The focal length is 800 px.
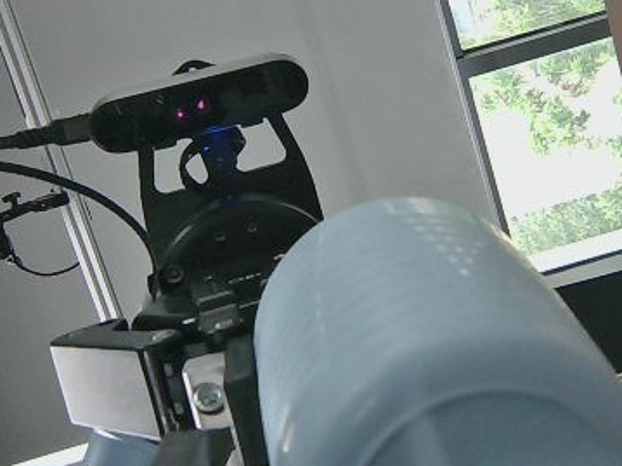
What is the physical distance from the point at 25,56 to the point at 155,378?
123.6 cm

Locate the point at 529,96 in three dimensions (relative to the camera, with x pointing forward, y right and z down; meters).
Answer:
(2.626, 0.735, -0.459)

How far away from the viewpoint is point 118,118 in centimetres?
30.9

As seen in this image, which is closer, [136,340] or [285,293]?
[285,293]

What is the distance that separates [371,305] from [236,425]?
0.069m

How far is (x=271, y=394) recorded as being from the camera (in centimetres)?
14.0

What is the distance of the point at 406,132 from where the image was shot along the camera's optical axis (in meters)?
2.472

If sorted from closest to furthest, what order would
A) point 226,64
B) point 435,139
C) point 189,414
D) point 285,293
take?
point 285,293 → point 189,414 → point 226,64 → point 435,139

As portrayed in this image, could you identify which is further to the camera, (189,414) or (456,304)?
(189,414)

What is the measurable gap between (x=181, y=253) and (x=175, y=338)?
0.064m

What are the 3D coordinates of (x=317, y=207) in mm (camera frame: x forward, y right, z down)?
(340, 3, -11)

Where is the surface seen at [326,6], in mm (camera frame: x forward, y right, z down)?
(2358, 45, -680)

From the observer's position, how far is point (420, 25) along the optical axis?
7.792 ft

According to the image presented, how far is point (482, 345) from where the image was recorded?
0.402 feet

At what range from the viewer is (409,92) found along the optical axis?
243.4 centimetres

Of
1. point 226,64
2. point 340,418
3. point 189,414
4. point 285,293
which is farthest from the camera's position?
point 226,64

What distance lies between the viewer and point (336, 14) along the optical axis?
236.6 centimetres

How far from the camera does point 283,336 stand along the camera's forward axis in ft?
0.486

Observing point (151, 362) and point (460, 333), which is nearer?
point (460, 333)

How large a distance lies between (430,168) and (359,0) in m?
0.568

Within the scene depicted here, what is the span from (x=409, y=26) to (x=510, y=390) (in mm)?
2363

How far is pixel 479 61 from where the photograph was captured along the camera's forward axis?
8.501 feet
